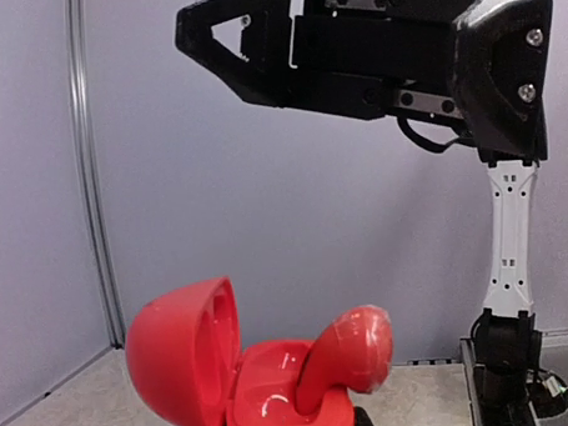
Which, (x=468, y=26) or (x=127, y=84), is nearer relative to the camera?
(x=468, y=26)

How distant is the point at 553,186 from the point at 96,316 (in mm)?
949

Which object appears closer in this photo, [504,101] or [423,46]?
[504,101]

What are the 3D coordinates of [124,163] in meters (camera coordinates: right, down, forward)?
(-0.331, -0.103, 0.870)

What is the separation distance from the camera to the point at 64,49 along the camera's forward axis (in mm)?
830

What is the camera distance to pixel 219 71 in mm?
162

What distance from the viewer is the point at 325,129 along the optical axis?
749 millimetres

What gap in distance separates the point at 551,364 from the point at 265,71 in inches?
26.59

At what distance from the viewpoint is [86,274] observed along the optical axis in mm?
884

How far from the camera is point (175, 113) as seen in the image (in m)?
0.82

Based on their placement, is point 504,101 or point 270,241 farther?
point 270,241

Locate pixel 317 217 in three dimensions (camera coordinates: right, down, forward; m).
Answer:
(0.060, 0.009, 0.783)

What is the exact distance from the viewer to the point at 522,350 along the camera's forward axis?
0.47 meters

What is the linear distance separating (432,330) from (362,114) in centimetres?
67.2

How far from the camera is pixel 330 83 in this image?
0.20 m

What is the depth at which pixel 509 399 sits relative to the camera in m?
0.51

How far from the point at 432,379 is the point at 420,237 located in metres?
0.24

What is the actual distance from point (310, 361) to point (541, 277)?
30.38 inches

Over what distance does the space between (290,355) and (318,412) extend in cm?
1.7

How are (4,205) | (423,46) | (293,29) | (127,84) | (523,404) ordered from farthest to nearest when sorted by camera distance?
(127,84)
(4,205)
(523,404)
(293,29)
(423,46)

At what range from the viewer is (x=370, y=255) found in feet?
2.52

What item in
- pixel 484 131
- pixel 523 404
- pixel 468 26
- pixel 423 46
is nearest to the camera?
pixel 468 26

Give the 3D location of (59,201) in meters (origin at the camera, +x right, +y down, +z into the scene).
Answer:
(-0.457, -0.022, 0.820)
